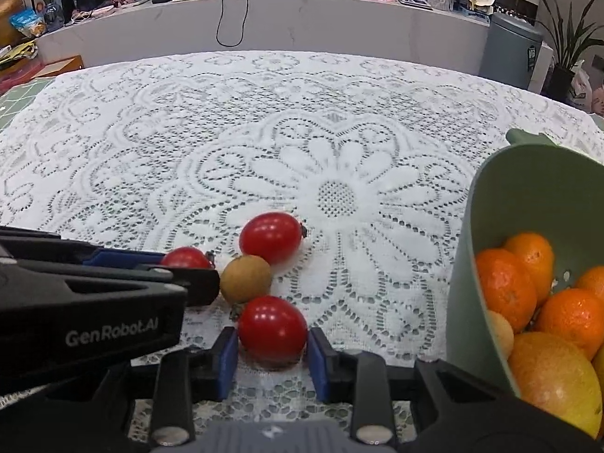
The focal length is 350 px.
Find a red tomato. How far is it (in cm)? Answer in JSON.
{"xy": [272, 329], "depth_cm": 13.7}
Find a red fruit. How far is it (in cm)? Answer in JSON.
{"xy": [186, 256], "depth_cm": 17.6}
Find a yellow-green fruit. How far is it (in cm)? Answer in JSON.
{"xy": [246, 279], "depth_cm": 17.1}
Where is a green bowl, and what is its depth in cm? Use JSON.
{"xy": [552, 191], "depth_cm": 15.4}
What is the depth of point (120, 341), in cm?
8.3
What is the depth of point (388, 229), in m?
0.214
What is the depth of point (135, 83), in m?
0.384
